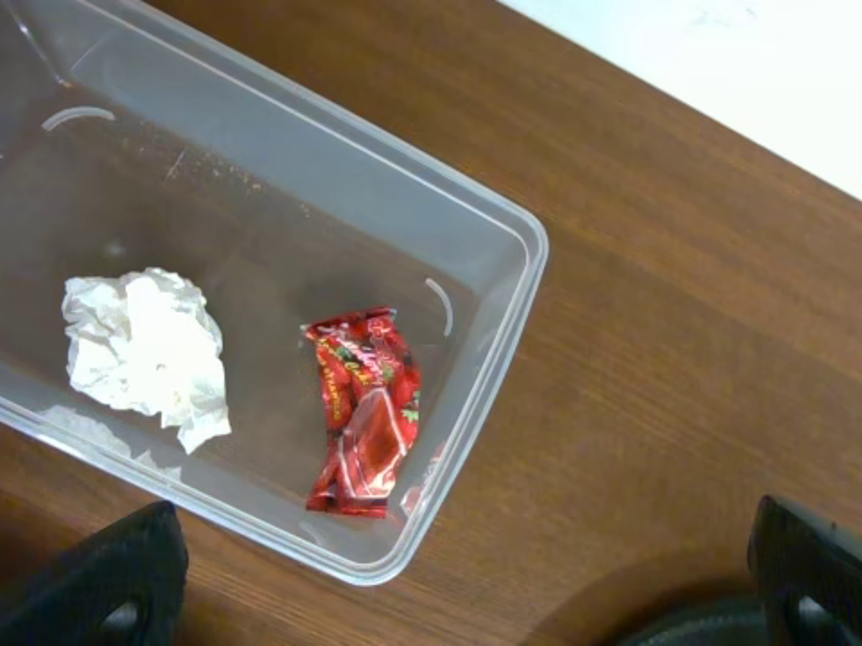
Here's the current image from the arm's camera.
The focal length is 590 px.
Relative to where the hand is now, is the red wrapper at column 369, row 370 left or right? Left
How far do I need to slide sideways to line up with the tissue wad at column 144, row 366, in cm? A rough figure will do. 17 cm left
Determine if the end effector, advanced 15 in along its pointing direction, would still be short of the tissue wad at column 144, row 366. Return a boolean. False
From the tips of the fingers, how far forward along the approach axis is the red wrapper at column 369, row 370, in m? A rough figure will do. 0.21 m
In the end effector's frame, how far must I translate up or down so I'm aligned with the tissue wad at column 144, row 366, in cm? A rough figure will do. 8 cm down
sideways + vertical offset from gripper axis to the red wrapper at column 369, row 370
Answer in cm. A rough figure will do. 6 cm left, 9 cm down
